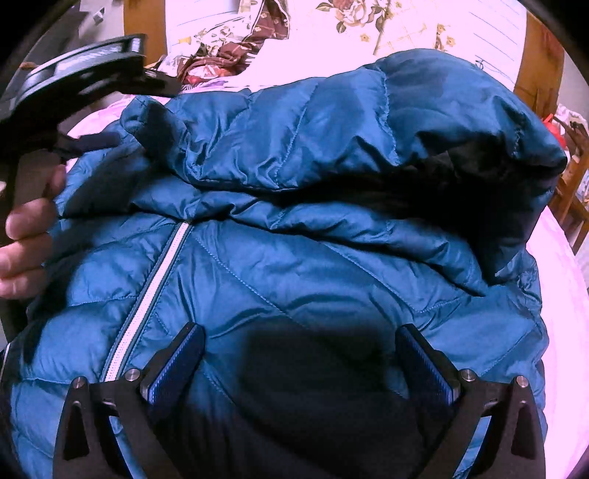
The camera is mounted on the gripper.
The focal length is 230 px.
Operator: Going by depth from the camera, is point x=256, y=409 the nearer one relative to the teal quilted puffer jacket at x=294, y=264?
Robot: Yes.
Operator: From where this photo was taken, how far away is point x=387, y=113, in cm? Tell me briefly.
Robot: The camera is separated from point x=387, y=113 by 8.5 cm.
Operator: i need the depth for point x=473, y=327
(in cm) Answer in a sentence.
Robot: Judging by eye, point x=473, y=327 is 9.9 cm from the camera.
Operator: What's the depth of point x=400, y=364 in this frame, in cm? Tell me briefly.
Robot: From the lens, point x=400, y=364 is about 8.8 cm away.
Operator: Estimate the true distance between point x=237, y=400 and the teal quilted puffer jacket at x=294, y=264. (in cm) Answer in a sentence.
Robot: The teal quilted puffer jacket at x=294, y=264 lies at a distance from point x=237, y=400 of about 7.1 cm.
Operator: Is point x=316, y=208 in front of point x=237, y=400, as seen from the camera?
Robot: No.
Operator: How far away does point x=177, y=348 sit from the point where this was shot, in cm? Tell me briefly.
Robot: Point x=177, y=348 appears at a camera distance of 7.6 cm.
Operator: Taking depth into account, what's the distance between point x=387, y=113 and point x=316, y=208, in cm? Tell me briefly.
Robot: The distance from point x=387, y=113 to point x=316, y=208 is 6.3 cm.
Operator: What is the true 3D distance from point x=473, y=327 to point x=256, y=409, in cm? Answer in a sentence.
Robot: Taking depth into account, point x=473, y=327 and point x=256, y=409 are 12.3 cm apart.
